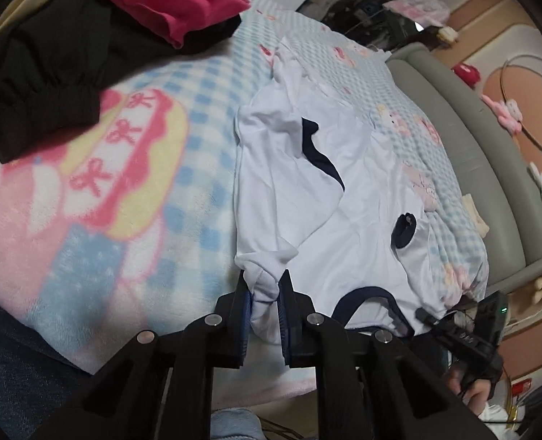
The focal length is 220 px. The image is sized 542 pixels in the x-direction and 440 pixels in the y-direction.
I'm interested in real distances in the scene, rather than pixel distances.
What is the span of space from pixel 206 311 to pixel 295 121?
17.0 centimetres

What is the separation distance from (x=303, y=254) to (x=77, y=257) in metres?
0.14

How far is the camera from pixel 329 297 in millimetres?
160

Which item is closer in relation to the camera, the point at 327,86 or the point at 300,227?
the point at 300,227

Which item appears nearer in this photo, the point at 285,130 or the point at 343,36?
the point at 285,130

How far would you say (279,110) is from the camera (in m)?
0.19

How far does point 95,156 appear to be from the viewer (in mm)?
88

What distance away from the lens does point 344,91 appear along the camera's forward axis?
0.53 m

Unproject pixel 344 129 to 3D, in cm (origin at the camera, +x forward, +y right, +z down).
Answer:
(34.3, 12.5, -15.3)

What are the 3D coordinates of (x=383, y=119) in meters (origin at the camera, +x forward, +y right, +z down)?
(0.608, 0.369, -0.325)

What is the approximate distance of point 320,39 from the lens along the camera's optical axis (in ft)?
2.09

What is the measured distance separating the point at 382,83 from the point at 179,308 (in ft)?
3.57

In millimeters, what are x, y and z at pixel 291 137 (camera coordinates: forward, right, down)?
(196, 19, -76)

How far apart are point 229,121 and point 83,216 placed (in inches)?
5.41

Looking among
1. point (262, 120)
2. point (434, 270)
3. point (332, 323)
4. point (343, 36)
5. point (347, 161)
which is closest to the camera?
point (332, 323)

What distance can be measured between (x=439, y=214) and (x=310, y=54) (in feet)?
1.89

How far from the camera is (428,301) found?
9.53 inches

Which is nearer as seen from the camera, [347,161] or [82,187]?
[82,187]

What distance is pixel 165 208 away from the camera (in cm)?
10.7

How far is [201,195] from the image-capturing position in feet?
0.42

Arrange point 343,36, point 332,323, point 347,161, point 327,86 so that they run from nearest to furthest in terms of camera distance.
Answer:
point 332,323, point 347,161, point 327,86, point 343,36

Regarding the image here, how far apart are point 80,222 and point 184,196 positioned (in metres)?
0.06

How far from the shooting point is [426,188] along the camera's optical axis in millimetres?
470
